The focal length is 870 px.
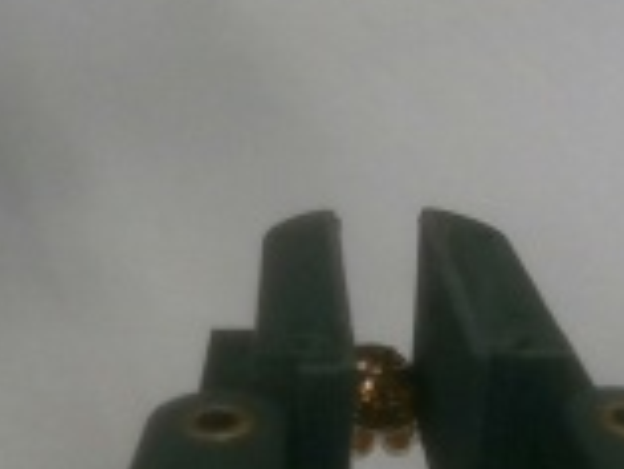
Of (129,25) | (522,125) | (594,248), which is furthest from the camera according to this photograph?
(129,25)

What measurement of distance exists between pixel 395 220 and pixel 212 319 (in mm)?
61

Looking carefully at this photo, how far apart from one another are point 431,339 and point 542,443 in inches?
0.76

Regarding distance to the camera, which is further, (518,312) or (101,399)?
(101,399)

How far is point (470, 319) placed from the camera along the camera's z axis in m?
0.079

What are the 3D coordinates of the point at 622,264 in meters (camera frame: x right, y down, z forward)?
(0.084, 0.008, 0.235)

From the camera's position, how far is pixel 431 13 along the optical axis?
31.8 cm

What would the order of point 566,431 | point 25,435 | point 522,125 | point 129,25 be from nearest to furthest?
point 566,431
point 25,435
point 522,125
point 129,25

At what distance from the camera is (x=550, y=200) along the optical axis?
0.251 m

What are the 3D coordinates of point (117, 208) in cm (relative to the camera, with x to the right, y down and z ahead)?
(-5.6, -0.7, 24.8)

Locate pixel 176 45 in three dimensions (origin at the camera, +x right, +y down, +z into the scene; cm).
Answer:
(-4.8, -6.6, 30.3)

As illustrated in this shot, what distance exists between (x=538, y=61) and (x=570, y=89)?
1.7cm

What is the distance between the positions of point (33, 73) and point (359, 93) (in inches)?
4.36

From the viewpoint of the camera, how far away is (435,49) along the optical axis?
0.991ft

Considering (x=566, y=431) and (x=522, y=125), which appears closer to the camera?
(x=566, y=431)

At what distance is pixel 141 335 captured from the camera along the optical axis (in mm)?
218

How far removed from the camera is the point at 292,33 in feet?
1.011

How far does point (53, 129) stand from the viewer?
0.894ft

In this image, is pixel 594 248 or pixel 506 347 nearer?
pixel 506 347

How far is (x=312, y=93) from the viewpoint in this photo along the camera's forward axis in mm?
285

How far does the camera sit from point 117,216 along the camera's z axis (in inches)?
9.71

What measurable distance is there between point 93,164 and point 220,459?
0.684ft

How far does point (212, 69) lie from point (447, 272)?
8.64 inches
